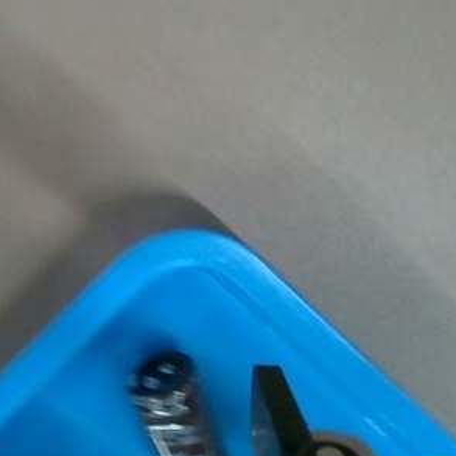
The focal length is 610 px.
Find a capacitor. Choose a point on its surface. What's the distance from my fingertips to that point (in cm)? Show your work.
Where the fingertips would meet: pixel (114, 409), depth ~ 16.4 cm
Capacitor: pixel (167, 392), depth ~ 24.6 cm
Ahead = object depth - fingertip depth = 24.6 - 16.4 = 8.2 cm
Right of the fingertips ~ 1.6 cm
Down from the fingertips ~ 2.4 cm
Straight-line distance = sqrt(ahead**2 + right**2 + down**2) = sqrt(8.2**2 + 1.6**2 + 2.4**2) = 8.7 cm
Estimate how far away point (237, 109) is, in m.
0.242
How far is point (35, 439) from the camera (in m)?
0.273
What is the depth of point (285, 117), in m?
0.244
